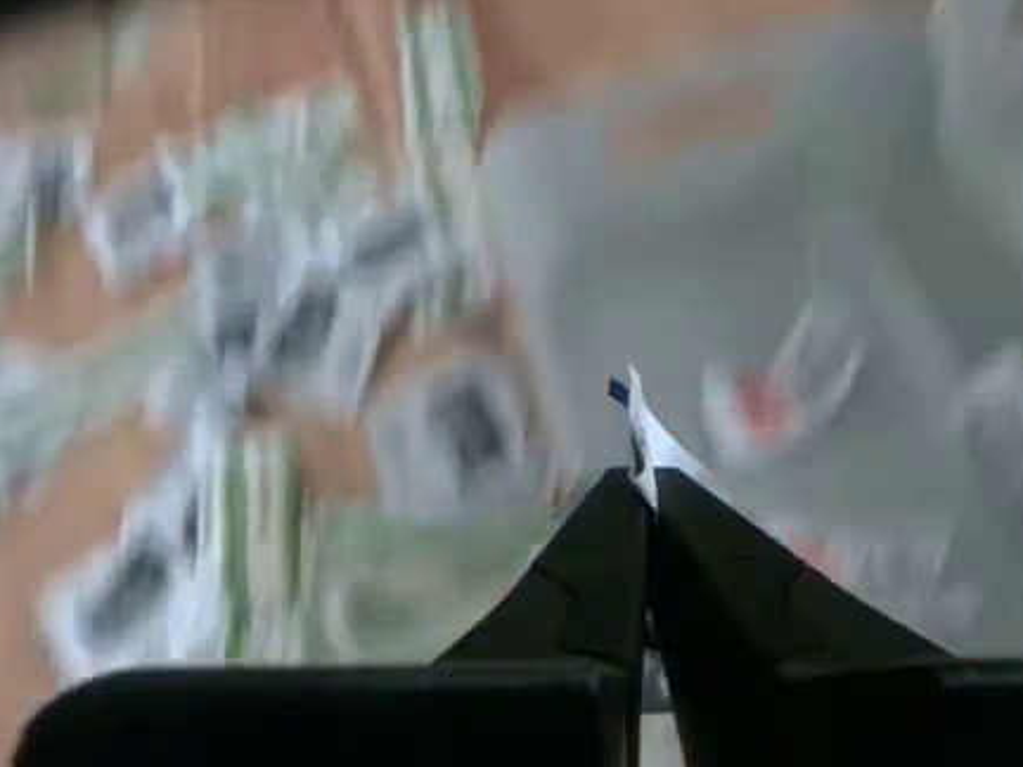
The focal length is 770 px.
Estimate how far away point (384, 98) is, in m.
0.349
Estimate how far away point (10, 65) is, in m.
0.397
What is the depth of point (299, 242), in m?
0.309
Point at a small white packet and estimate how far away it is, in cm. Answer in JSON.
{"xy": [448, 422], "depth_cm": 26.6}
